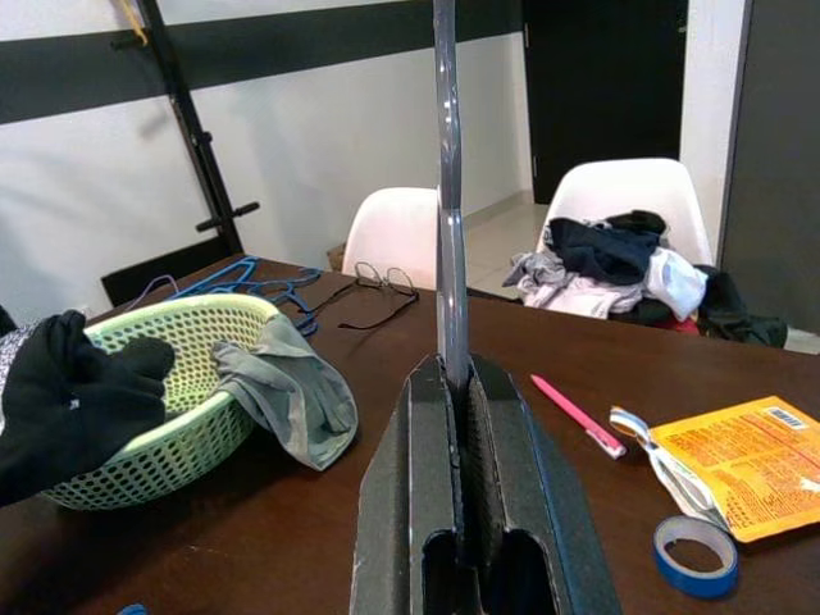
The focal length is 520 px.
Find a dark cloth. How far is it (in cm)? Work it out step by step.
Position in the image: (607, 255)
Opposite edges: (551, 245), (648, 261)
Size in the image = √((648 − 551)² + (261 − 245)²) = 98 px
Real size ≈ 18.5 cm
Depth = focal length × real size / size in the image = 520 × 18.5 / 98 = 98.2 cm
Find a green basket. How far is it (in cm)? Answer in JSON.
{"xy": [169, 455], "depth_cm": 43.7}
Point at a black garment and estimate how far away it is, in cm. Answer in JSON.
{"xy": [74, 402], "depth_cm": 40.9}
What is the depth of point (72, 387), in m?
0.415
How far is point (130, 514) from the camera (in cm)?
45.8
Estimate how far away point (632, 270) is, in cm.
89.1
